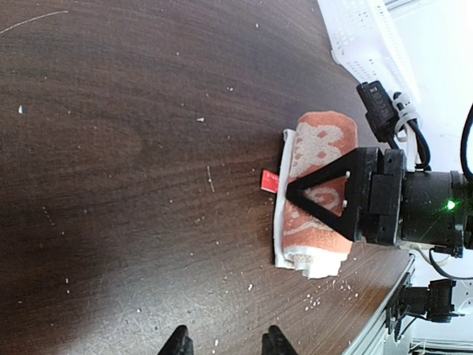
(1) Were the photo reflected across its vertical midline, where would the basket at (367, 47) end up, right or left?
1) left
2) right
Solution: 1
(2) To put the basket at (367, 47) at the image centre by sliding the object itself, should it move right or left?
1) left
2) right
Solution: 1
